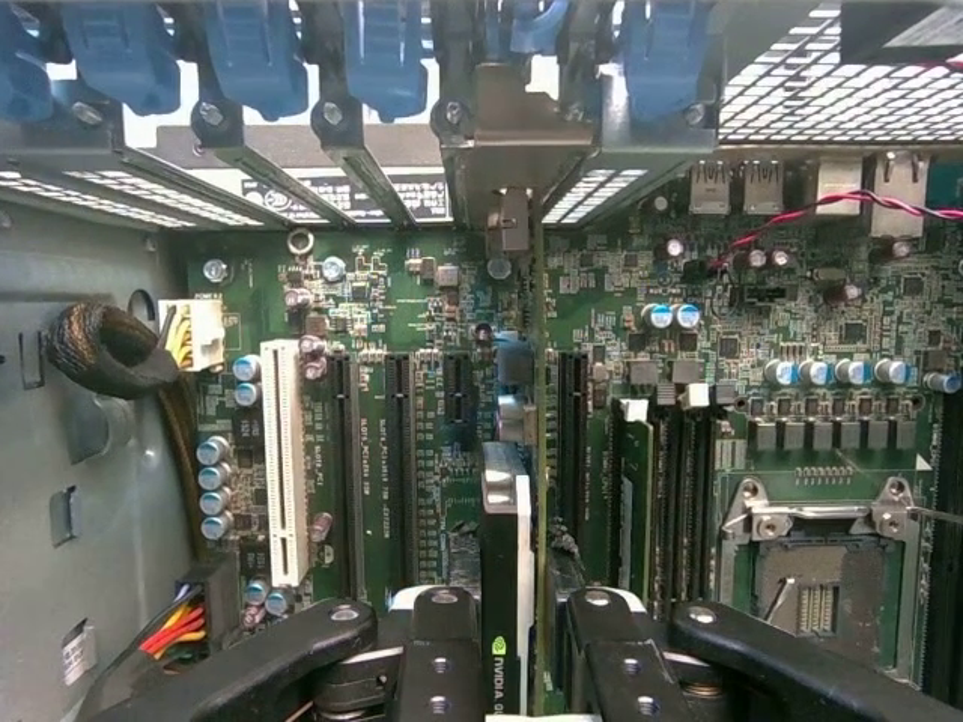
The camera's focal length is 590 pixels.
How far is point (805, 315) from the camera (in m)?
0.213
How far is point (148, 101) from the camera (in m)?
0.093
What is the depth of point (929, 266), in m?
0.212
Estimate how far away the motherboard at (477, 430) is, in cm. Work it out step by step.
Real span ≈ 27.4 cm
Edge pixels: (199, 418), (938, 451)
Apparent span = sqrt((938 - 199)^2 + (451 - 418)^2) = 740 px
Distance from the camera = focal length * real span / apparent span = 590 * 27.4 / 740 = 21.8 cm
